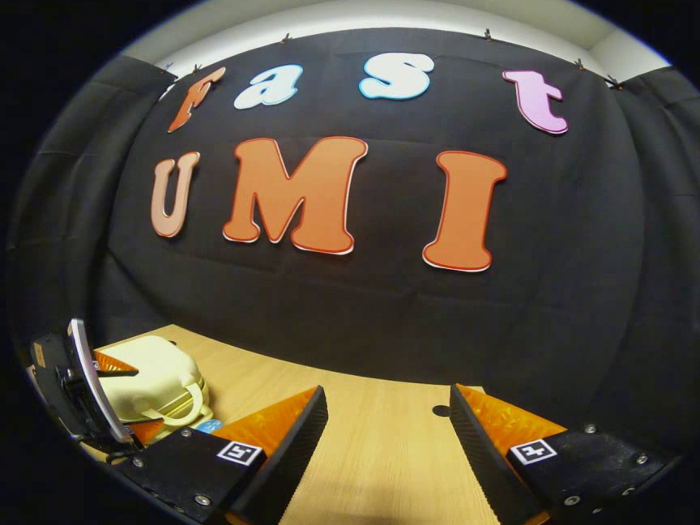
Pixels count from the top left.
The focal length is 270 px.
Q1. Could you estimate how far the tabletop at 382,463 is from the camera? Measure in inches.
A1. 13.3 in

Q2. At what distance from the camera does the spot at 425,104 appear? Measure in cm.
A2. 48.9 cm

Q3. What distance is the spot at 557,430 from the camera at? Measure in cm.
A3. 5.8 cm

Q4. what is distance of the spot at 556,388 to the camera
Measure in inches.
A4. 19.4 in

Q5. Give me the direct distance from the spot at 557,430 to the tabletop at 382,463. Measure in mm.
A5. 437 mm

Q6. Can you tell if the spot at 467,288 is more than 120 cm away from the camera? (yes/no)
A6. No

